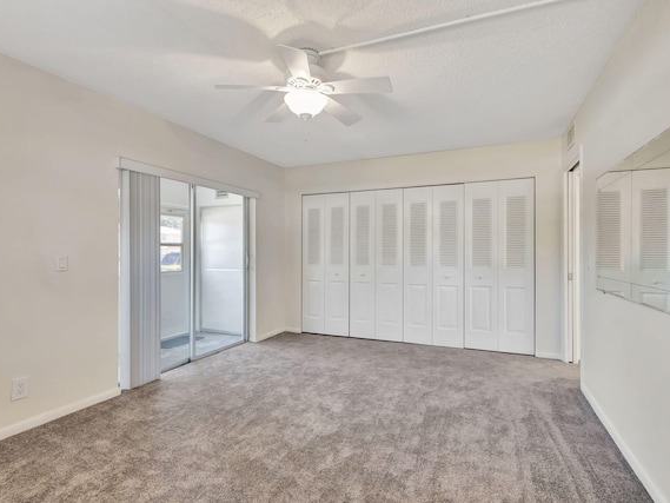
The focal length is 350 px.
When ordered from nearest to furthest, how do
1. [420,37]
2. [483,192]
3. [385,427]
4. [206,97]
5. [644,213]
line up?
[644,213] → [420,37] → [385,427] → [206,97] → [483,192]

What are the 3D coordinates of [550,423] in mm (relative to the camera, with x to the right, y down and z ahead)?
(1519, 1211, 2467)

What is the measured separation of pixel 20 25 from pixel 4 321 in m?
1.81

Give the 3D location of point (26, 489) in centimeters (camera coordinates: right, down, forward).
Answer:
(-158, 122, 185)

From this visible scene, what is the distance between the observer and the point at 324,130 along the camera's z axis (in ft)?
12.2

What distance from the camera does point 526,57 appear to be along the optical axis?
2.27m

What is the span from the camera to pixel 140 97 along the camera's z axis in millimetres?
2959

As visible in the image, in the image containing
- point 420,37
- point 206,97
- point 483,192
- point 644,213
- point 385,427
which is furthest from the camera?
point 483,192

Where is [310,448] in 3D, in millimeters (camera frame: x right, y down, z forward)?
(-151, 1217, 2196)

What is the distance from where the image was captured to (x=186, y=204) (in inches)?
158

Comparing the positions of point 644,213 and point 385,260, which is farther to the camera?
point 385,260

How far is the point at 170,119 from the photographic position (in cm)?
346

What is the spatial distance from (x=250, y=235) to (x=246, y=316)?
109 centimetres

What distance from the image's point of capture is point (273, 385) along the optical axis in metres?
3.22

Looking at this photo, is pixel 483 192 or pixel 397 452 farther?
pixel 483 192

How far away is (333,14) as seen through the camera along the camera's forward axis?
1.89 m

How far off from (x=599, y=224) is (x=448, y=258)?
2084mm

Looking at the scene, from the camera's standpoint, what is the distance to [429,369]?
11.9 ft

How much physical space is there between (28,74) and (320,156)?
9.74 ft

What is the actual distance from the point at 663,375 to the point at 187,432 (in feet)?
8.90

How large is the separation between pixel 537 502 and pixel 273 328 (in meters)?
3.92

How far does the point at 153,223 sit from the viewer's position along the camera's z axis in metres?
3.38

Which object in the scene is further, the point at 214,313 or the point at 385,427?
the point at 214,313
